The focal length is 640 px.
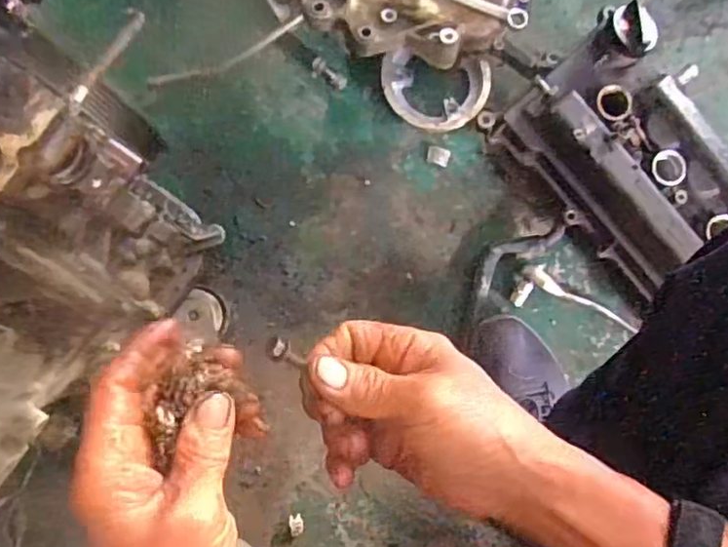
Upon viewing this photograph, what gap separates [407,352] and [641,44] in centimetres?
49.4

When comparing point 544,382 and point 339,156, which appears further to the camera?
point 339,156

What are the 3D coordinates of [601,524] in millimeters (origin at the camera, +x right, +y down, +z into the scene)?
(108, 114, 270)

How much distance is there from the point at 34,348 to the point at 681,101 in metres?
0.62

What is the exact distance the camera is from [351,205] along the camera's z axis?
71.9 centimetres

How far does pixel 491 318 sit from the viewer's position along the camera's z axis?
683 mm

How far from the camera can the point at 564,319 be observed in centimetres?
69.6

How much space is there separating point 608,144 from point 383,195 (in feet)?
0.78

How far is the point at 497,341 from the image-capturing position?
2.194 ft

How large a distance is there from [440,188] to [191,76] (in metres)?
0.29

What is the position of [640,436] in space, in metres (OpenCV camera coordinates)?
(0.204, 0.120, 0.444)

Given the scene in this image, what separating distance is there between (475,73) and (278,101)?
215 mm

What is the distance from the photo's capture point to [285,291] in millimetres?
700

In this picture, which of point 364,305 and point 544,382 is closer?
point 544,382

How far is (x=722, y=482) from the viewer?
38.6 cm

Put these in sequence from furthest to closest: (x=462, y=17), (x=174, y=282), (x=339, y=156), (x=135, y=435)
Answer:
(x=339, y=156)
(x=462, y=17)
(x=174, y=282)
(x=135, y=435)

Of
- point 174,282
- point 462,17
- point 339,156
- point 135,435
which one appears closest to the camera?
point 135,435

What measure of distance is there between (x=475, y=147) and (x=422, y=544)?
429mm

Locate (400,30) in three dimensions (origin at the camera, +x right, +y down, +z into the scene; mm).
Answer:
(39, -242, 678)

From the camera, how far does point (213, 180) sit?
2.359 feet

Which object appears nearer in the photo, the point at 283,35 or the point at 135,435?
the point at 135,435

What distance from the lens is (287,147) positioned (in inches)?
28.71

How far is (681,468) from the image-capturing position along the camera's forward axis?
41.5cm
